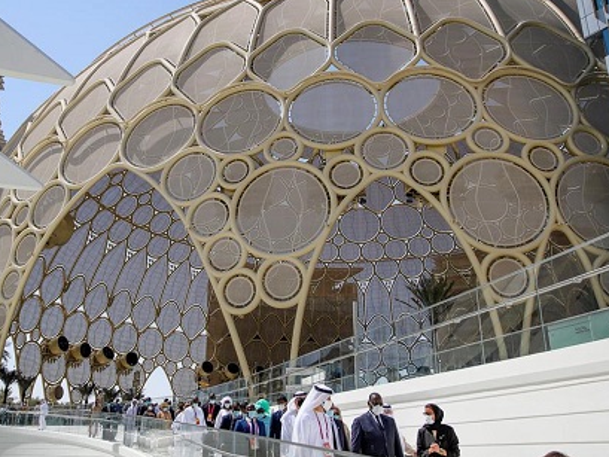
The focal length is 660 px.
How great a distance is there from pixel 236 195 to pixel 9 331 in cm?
1351

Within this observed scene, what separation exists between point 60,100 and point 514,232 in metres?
21.6

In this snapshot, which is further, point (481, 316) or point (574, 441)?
point (481, 316)

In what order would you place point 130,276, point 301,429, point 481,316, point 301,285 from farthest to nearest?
1. point 130,276
2. point 301,285
3. point 481,316
4. point 301,429

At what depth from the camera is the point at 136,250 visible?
39995mm

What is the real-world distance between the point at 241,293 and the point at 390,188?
1653 centimetres

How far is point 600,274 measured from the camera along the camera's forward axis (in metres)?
9.34

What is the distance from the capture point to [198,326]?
41092 mm

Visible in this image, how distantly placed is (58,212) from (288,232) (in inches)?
401

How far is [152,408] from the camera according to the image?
26577 millimetres

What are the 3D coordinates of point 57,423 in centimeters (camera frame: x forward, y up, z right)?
(2286, -705, -892)

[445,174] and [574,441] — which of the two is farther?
[445,174]

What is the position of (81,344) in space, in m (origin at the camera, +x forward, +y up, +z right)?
(36.83, -6.71, -12.91)

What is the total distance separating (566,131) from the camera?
2374cm

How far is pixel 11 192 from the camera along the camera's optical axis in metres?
29.3

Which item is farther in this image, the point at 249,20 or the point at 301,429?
the point at 249,20

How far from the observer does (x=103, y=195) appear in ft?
116

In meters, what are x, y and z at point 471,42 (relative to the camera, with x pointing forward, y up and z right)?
(25.32, 6.93, 6.18)

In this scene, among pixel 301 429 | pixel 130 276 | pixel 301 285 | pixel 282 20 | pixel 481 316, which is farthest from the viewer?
pixel 130 276

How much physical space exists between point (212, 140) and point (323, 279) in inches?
694

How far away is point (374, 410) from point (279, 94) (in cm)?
1798

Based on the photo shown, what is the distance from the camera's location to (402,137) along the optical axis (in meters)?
23.5

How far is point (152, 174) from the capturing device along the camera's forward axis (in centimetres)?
2544
